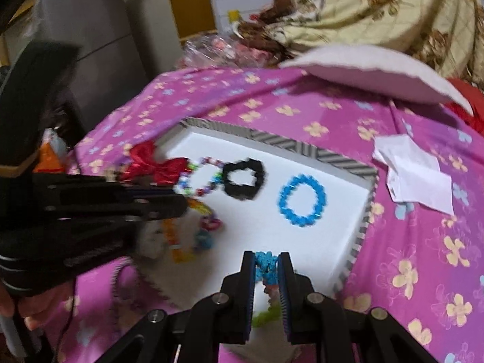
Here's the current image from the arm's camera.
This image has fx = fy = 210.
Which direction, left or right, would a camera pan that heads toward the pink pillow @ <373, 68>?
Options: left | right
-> right
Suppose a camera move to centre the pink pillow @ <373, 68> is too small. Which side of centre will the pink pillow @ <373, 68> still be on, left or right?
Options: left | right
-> right
